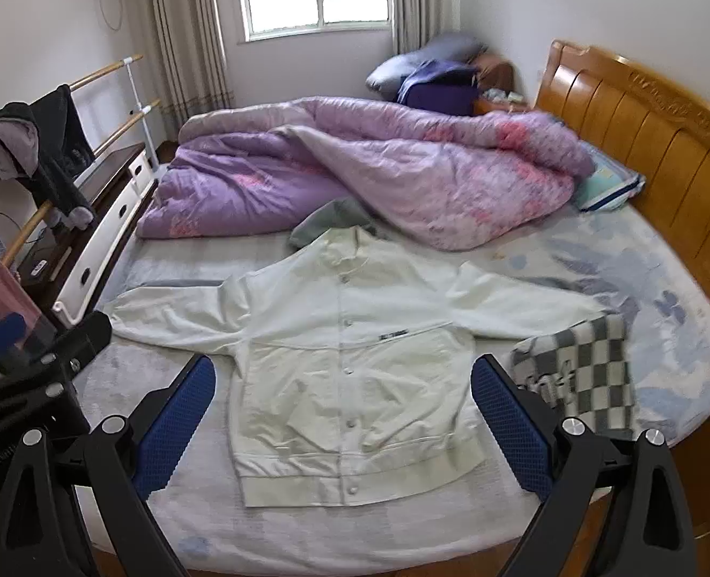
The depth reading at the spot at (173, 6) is 1.81 meters.
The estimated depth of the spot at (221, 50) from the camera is 2.26 meters.
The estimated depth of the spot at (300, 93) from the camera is 2.76 meters.
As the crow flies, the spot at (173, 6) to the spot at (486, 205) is 3.18 meters.
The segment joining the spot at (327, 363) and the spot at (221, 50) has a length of 3.03 meters.
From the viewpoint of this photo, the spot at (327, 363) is 0.68 meters away.
